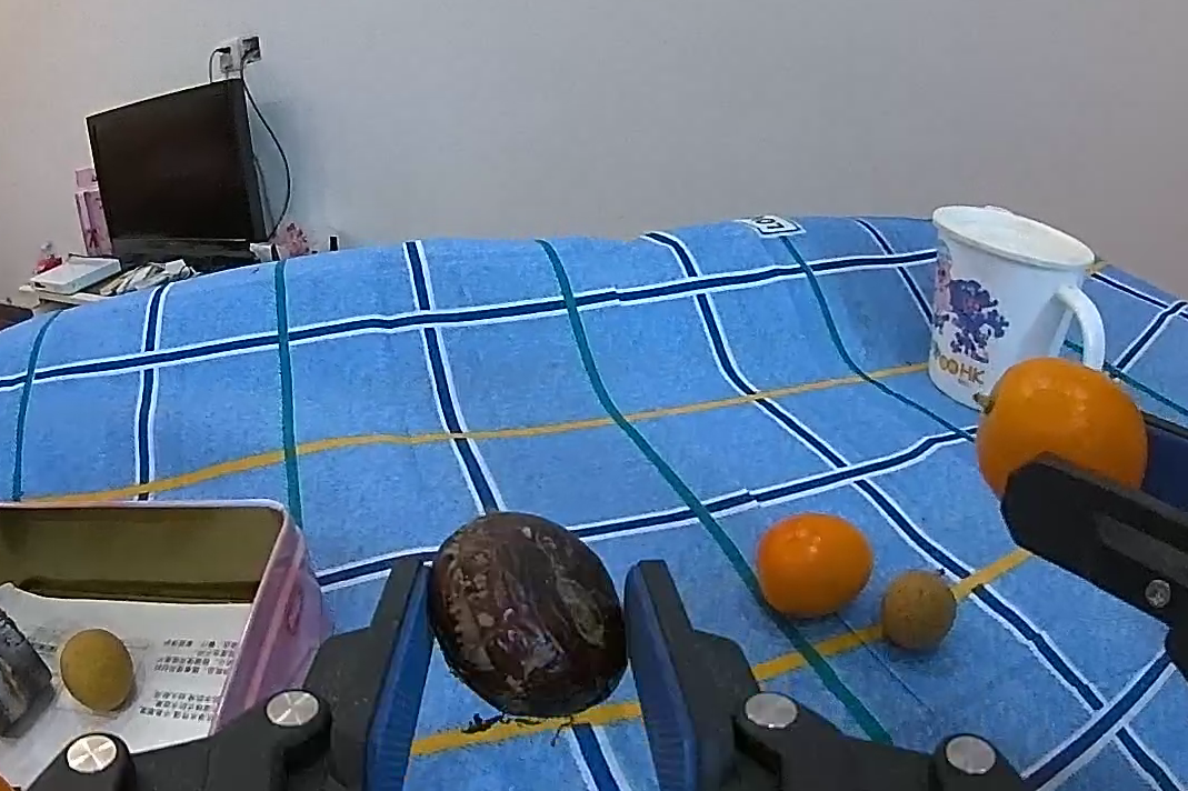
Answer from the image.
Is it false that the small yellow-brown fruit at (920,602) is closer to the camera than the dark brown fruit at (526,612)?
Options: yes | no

yes

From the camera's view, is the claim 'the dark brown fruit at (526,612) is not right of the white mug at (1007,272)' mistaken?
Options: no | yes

no

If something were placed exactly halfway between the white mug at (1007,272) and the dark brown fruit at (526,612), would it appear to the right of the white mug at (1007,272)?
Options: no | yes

no

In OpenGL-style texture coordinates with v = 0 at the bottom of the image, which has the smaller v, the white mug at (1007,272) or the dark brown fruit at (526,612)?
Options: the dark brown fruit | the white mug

the dark brown fruit

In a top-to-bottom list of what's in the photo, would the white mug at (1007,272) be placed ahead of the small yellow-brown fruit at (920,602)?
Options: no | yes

yes

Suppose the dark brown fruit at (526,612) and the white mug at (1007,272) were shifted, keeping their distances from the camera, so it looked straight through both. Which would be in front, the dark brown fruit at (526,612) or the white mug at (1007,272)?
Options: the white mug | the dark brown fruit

the dark brown fruit

